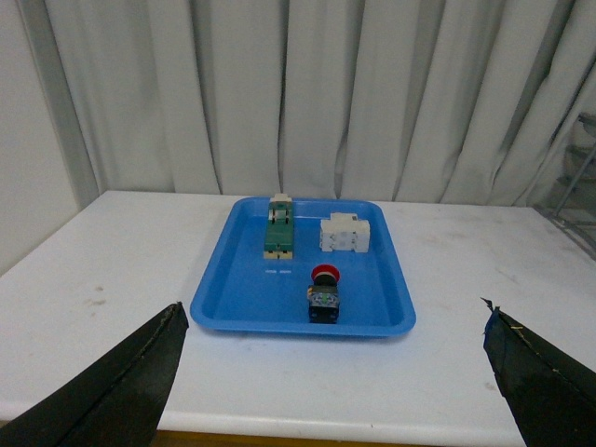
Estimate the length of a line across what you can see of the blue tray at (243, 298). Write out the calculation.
Real size ≈ 25.8 cm
Edges: (210, 261), (402, 270)
Size in the image = √((402 − 210)² + (270 − 261)²) = 192 px
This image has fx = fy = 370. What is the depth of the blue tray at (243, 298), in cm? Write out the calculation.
Distance from the camera = focal length × real size ÷ size in the image = 370 × 25.8 ÷ 192 = 49.7 cm
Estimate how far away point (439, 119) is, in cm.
64.0
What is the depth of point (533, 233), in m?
0.65
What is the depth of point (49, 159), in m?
0.62
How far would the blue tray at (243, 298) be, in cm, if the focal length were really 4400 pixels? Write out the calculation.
Distance from the camera = focal length × real size ÷ size in the image = 4400 × 25.8 ÷ 192 = 591.2 cm
